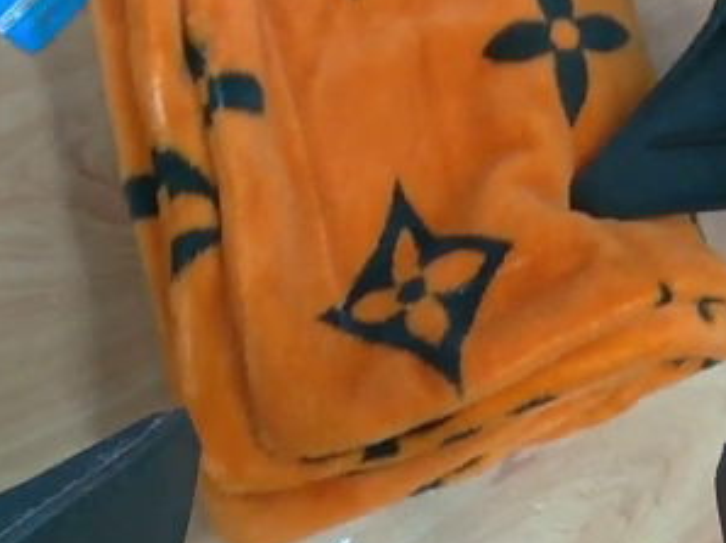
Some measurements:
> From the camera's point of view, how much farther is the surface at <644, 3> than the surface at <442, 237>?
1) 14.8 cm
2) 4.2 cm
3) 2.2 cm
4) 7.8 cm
1)
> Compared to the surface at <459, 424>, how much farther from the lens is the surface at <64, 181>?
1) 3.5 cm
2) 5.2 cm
2)
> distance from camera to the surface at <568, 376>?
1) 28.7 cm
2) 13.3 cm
1)
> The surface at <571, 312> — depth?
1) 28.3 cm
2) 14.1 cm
1)
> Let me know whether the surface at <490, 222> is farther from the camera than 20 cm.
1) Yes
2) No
1)
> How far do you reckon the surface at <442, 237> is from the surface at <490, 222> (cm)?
1.6 cm
